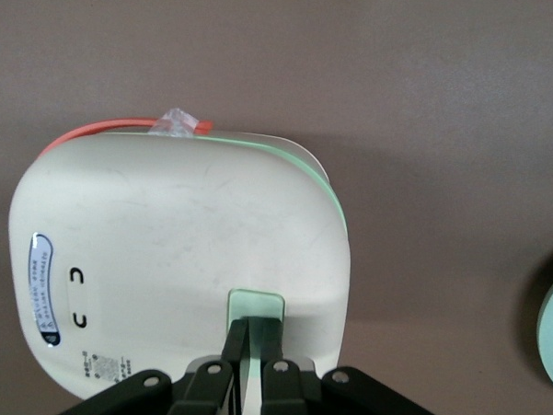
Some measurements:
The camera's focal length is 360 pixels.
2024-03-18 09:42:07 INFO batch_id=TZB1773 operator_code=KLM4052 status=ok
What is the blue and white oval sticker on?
The white appliance.
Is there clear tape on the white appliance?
Yes, there is.
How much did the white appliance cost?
Can't tell from the photo.
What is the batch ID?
TZB1773
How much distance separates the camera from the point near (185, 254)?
Estimated at 165 mm.
